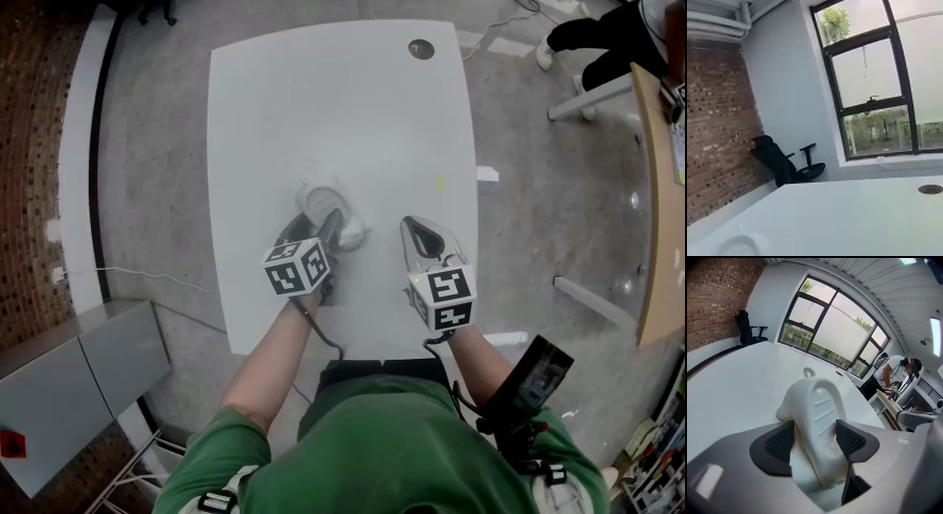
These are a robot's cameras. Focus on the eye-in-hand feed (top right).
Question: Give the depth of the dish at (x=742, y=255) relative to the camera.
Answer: 18.4 centimeters

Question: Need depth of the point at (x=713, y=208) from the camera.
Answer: 183.6 centimeters

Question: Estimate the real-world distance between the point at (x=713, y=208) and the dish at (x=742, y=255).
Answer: 210.8 centimeters

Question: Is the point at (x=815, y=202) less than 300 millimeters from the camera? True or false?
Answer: false

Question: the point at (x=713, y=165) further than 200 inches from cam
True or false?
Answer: false

